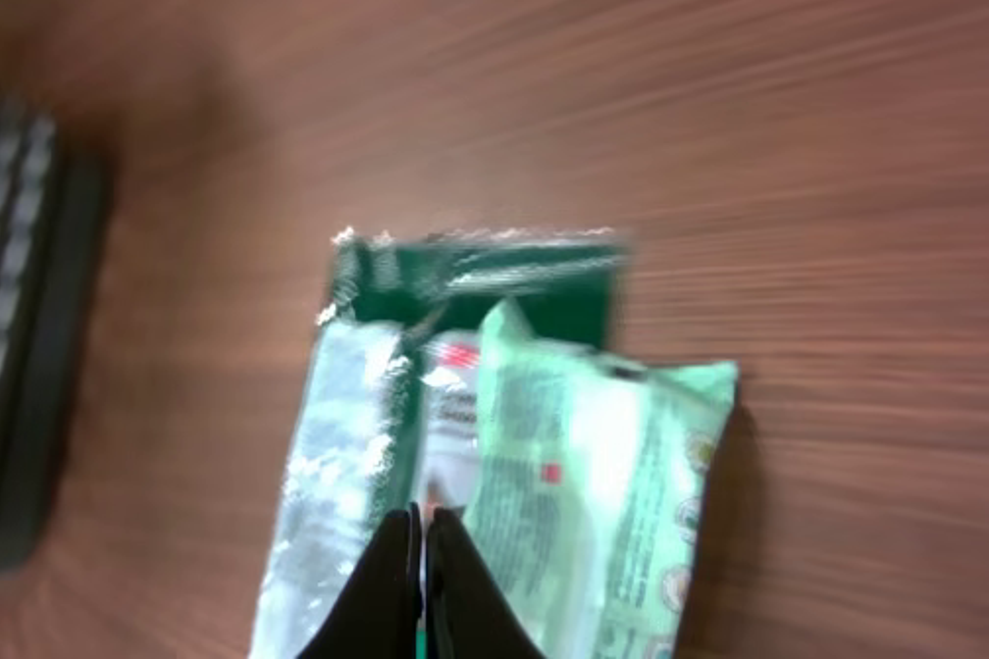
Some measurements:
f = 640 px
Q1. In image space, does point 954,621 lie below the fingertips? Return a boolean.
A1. true

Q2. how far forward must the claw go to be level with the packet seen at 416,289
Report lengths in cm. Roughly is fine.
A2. approximately 18 centimetres

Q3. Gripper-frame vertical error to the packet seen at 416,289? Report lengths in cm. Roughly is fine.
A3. down 4 centimetres

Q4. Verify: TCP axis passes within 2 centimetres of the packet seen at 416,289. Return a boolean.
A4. false

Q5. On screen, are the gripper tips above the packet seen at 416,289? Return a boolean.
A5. false

